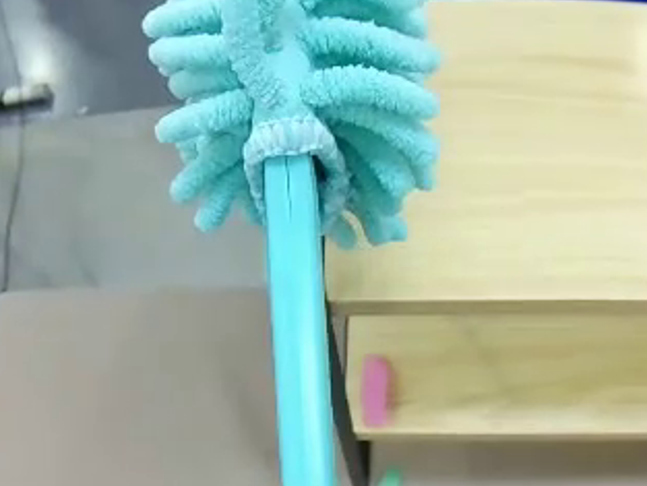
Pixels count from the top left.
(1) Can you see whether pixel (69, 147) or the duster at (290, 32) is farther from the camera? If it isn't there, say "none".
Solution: The farther one is pixel (69, 147).
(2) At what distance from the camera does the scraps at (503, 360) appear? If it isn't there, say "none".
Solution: none
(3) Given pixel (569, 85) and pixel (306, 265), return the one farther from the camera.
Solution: pixel (569, 85)
